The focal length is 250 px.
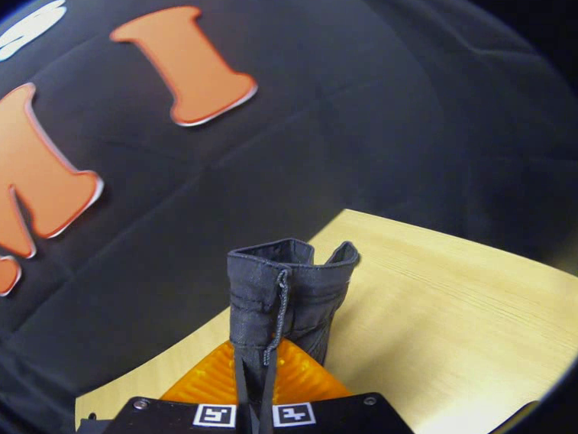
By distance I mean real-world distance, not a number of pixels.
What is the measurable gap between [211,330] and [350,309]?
7.69 inches

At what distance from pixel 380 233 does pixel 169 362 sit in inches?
14.15

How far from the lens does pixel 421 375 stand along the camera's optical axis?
0.131 meters

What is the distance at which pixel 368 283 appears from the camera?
0.252 metres

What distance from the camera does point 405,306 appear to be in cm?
20.1

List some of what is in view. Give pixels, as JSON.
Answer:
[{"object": "table", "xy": [447, 334]}]

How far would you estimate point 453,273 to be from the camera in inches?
7.91

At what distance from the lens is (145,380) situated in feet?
0.759

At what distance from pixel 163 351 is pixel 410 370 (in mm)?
334

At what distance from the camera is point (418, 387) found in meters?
0.123

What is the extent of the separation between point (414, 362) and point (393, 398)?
3.7 cm

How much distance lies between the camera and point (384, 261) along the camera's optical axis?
270 mm

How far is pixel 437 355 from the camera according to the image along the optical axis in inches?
5.46

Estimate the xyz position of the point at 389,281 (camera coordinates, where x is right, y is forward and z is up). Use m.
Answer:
(0.110, 0.239, -0.075)

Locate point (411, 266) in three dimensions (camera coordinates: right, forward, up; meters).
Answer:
(0.137, 0.242, -0.058)
